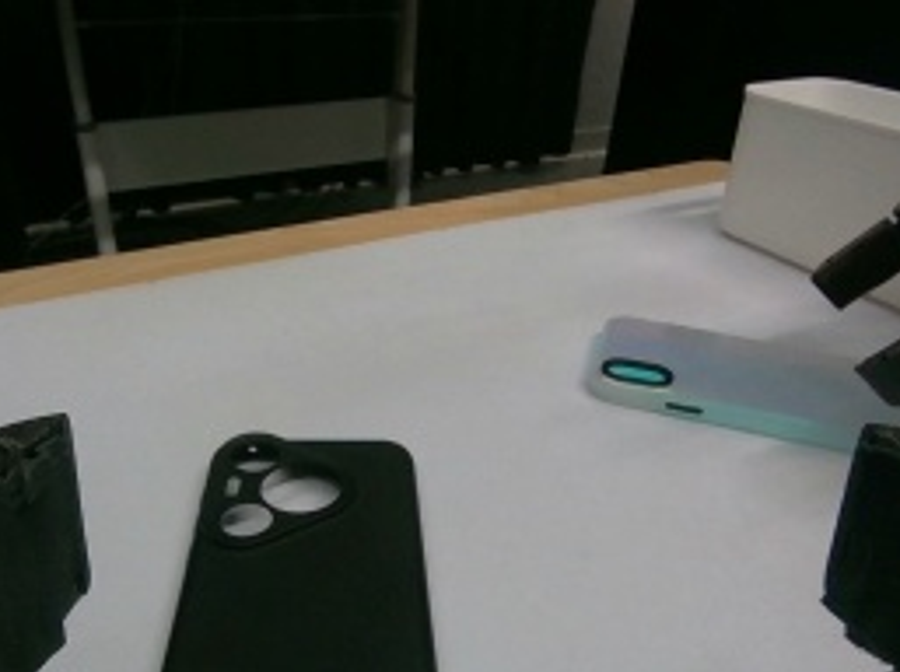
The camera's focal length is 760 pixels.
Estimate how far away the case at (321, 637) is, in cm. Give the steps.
True size ≈ 7.6 cm
Edges: (169, 637), (432, 637)
Size in the image = 432 - 169 = 263 px
Distance from the camera = focal length × true size / size in the image = 760 × 7.6 / 263 = 22.0 cm
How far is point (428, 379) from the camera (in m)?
0.36
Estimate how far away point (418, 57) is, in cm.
236.7
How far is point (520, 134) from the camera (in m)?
2.71
